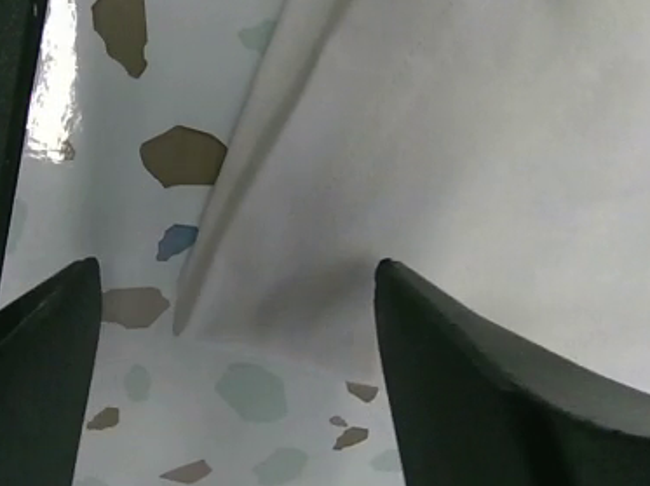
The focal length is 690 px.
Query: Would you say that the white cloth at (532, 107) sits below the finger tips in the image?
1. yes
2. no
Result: 2
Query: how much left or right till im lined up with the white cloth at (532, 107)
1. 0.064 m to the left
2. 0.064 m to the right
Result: 2
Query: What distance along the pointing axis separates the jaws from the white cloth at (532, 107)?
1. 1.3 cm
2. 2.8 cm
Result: 2
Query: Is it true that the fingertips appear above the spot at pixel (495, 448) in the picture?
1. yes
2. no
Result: 1
